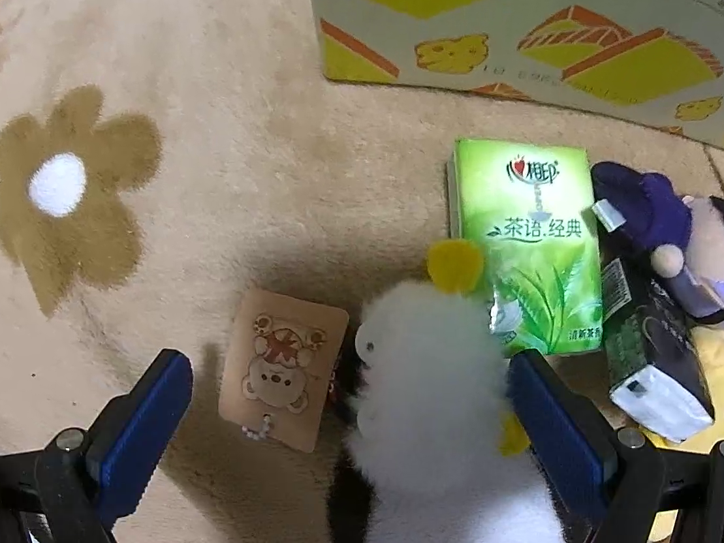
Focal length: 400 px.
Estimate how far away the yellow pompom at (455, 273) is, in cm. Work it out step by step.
Actual span ≈ 1.5 cm
Edges: (455, 239), (455, 293)
Apparent span = 293 − 239 = 54 px
Depth = focal length × actual span / apparent span = 400 × 1.5 / 54 = 11.1 cm
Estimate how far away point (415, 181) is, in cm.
15.2
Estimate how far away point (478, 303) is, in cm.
10.6
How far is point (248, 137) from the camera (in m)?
0.156
